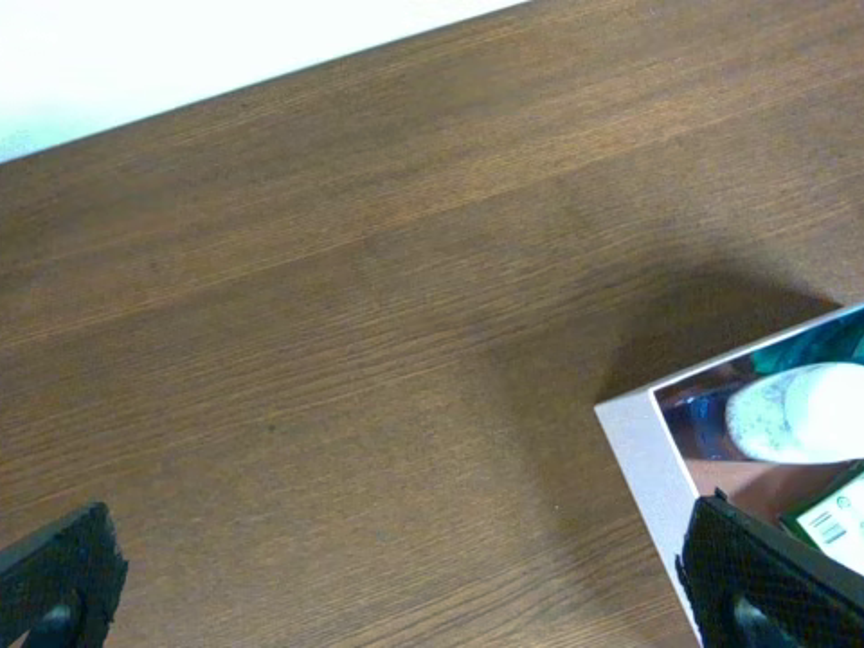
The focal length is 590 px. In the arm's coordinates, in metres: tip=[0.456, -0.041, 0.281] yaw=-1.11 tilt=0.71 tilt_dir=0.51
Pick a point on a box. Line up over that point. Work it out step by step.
Box: at (670, 477)
Spot straight below the gripper: (422, 493)
Error right in the picture ≈ 0.130 m
Error up in the picture ≈ 0.010 m
Picture right, in the arm's axes = (cos(yaw), sin(yaw)) = (cos(-1.11), sin(-1.11)) = (0.445, -0.896)
Picture up, in the arm's axes = (-sin(yaw), cos(yaw)) = (0.896, 0.445)
Move = error right · picture right + error up · picture up = 0.130 · (0.445, -0.896) + 0.010 · (0.896, 0.445) = (0.067, -0.112) m
Goal = tip + move = (0.456, -0.041) + (0.067, -0.112) = (0.523, -0.153) m
Length of the move = √(0.067² + (-0.112)²) = 0.131 m
Lined up to begin with (within 0.02 m)? 0.131 ≥ 0.02, so no
